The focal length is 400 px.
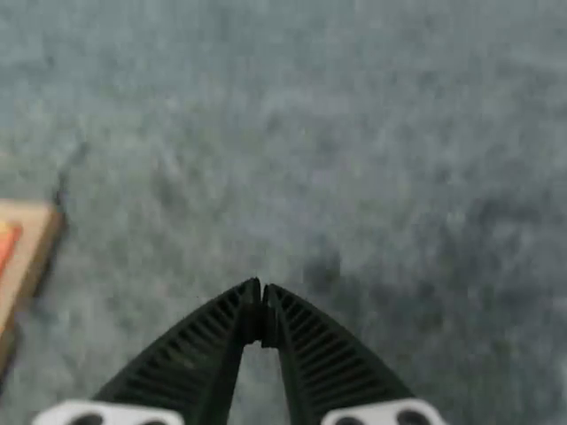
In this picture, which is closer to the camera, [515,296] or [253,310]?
[253,310]

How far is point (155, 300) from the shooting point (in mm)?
159

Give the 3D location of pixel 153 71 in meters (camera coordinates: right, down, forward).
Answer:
(-0.070, -0.071, 0.202)

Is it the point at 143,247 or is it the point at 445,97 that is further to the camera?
the point at 445,97

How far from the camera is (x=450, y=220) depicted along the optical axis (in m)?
0.168

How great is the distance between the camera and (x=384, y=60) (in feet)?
0.657

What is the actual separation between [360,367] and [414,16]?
19.0cm

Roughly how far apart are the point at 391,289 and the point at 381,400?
0.270ft

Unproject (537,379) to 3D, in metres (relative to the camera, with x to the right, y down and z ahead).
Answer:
(0.089, 0.060, 0.145)

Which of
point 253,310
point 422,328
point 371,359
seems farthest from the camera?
point 422,328

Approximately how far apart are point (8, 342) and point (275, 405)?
10.7 centimetres

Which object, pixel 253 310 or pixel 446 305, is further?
pixel 446 305

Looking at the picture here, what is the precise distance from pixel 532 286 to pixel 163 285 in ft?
0.477

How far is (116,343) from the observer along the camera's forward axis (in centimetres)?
15.3

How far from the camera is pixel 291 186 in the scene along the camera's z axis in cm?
17.6

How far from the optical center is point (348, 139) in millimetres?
184

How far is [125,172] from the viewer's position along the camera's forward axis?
18.0 centimetres

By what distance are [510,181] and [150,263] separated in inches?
6.17

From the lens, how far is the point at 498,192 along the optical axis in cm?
17.2

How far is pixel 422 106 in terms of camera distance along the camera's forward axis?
189mm

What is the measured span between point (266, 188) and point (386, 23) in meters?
0.112

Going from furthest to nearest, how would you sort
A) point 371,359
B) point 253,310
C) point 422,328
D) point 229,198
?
point 229,198
point 422,328
point 253,310
point 371,359

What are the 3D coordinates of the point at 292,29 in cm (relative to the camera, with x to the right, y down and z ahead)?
(0.0, -9.6, 21.0)
